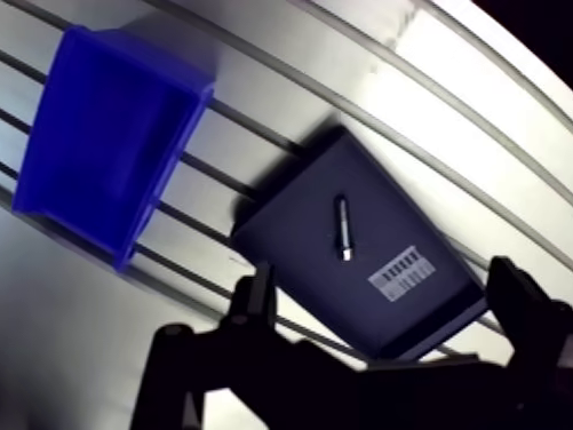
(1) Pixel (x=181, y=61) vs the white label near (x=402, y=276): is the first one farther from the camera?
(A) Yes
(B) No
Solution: (B)
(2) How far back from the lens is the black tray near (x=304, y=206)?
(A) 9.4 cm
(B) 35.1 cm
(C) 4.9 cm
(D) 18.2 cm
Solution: (B)
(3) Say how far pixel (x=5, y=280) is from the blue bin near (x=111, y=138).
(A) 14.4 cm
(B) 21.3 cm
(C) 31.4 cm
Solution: (B)
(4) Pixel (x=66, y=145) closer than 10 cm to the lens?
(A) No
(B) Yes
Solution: (A)
